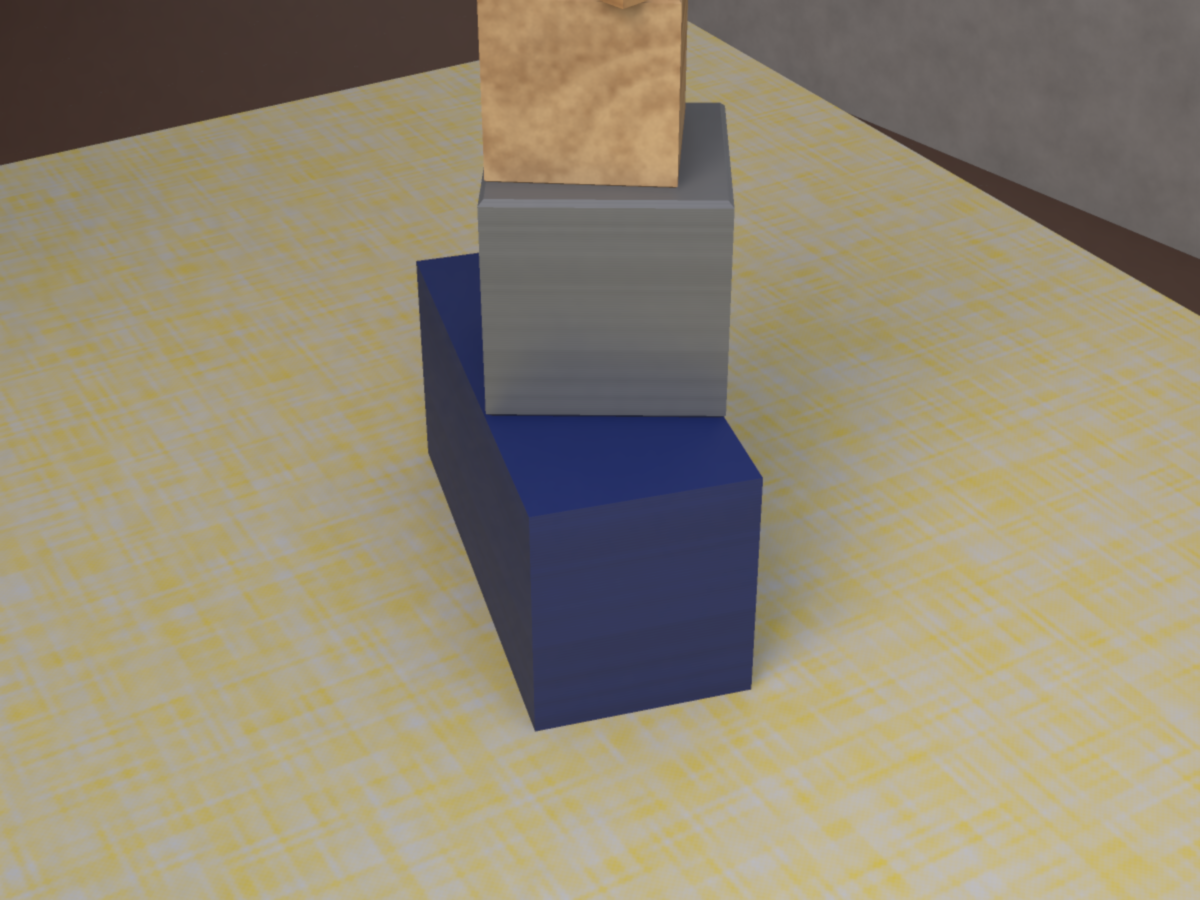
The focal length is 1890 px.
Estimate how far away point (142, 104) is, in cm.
285.4
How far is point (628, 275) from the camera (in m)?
0.36
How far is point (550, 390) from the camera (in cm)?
37.5
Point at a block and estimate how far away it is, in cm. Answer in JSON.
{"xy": [592, 531], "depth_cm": 35.7}
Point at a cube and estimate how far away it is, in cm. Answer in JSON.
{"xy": [611, 289], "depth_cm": 36.2}
